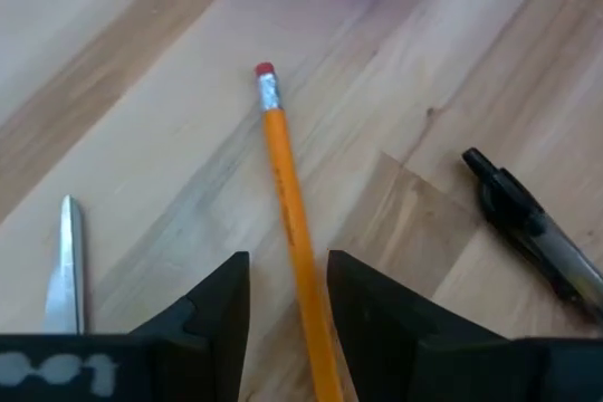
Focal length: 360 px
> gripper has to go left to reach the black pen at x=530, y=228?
No
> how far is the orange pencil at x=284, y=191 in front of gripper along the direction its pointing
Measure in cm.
1.7
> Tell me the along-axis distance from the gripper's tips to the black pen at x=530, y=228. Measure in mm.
5
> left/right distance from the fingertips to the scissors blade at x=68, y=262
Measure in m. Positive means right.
-0.072
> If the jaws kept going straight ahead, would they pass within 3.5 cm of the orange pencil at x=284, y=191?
Yes
